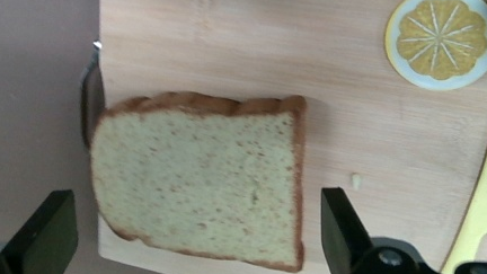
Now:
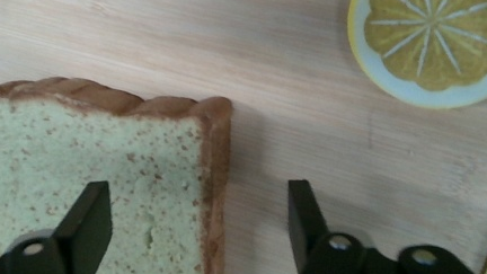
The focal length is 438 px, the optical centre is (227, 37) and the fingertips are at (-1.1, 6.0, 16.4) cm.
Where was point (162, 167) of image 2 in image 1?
[265, 147]
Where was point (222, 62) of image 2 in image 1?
[297, 72]
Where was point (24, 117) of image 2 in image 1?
[151, 124]
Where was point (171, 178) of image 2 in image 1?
[272, 154]
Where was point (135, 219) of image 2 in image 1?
[244, 185]
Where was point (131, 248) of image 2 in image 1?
[240, 206]
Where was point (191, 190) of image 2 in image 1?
[286, 160]
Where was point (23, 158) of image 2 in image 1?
[150, 154]
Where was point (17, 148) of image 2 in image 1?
[145, 147]
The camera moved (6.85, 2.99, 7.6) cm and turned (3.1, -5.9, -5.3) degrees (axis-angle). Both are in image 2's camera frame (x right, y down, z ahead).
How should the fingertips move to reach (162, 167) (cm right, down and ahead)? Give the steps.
Same point in image 1: (265, 147)
Lens distortion: small
Corrected for the turn = (265, 147) rotated by (-3.1, 5.9, 5.3) degrees = (300, 179)
Shift in x = 300 - 162 = 138 px
Pixels from centre = 300 - 227 = 73 px
Depth = (focal length * move right - pixels from centre * move ahead) / shift = (438 * 6.85 - 73 * 7.6) / 138 = (3000.3 - 554.8) / 138 = 2445.5 / 138 = 17.7 cm
Right of the camera = (x - centre x) * depth / focal length = (162 - 227) * 17.7 / 438 = -2.6 cm
Down from the camera = (y - centre y) * depth / focal length = (167 - 37) * 17.7 / 438 = 5.3 cm
From the fingertips = (right, down, depth) - fingertips = (-2.6, 5.3, 17.7) - (-1.1, 6.0, 16.4) = (-1.5, -0.7, 1.3) cm
Between the fingers? maybe
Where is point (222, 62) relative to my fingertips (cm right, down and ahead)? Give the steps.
Same point in image 1: (297, 72)
Lens distortion: small
Corrected for the turn = (297, 72) rotated by (-3.1, 5.9, 5.3) degrees = (340, 106)
Shift in x = 340 - 222 = 118 px
Pixels from centre = 340 - 227 = 113 px
Depth = (focal length * move right - pixels from centre * move ahead) / shift = (438 * 6.85 - 113 * 7.6) / 118 = (3000.3 - 858.8) / 118 = 2141.5 / 118 = 18.1 cm
Right of the camera = (x - centre x) * depth / focal length = (222 - 227) * 18.1 / 438 = -0.2 cm
Down from the camera = (y - centre y) * depth / focal length = (62 - 37) * 18.1 / 438 = 1.0 cm
From the fingertips = (right, down, depth) - fingertips = (-0.2, 1.0, 18.1) - (-1.1, 6.0, 16.4) = (0.9, -5.0, 1.7) cm
Between the fingers? no
